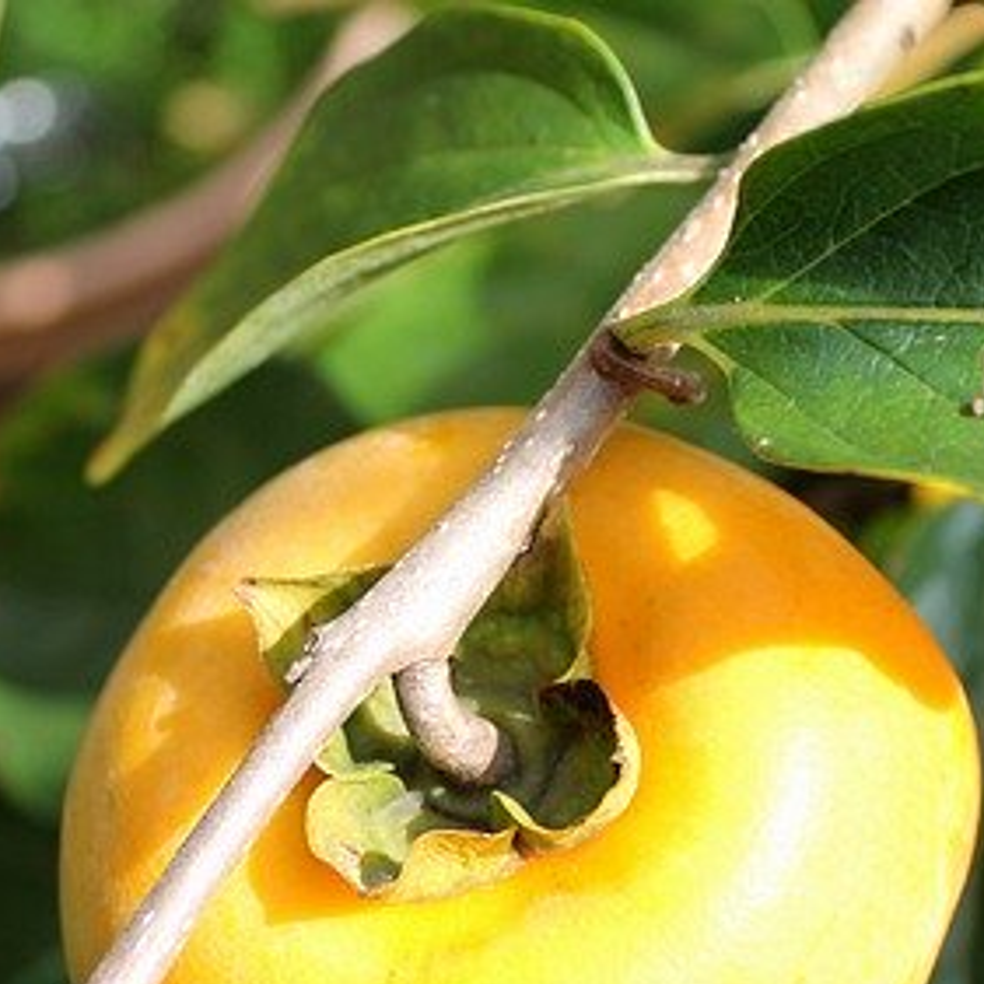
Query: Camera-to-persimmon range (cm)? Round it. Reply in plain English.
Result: Relative to the camera, the persimmon sits at a depth of 30 cm.
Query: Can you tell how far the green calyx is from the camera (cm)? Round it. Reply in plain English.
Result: The depth at the green calyx is 32 cm.
